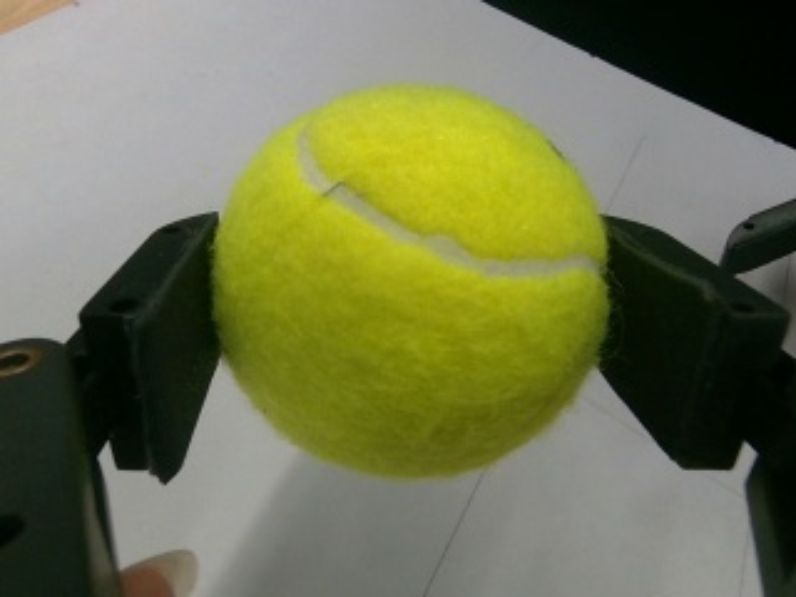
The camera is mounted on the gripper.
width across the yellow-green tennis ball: 2.5 inches.
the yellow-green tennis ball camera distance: 3.0 inches.
